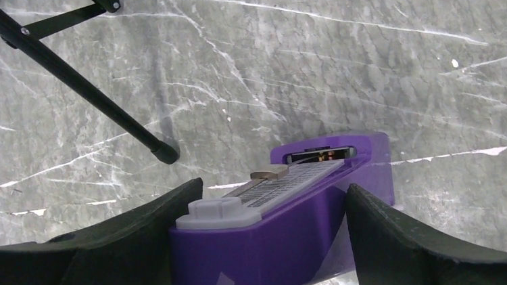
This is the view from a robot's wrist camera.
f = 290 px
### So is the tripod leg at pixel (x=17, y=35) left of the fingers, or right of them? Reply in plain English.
Horizontally, the tripod leg at pixel (x=17, y=35) is offset from the gripper to the left.

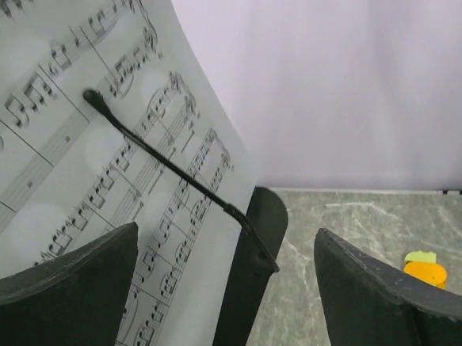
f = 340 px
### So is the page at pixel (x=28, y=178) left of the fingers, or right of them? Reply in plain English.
Horizontally, the page at pixel (x=28, y=178) is offset from the gripper to the left.

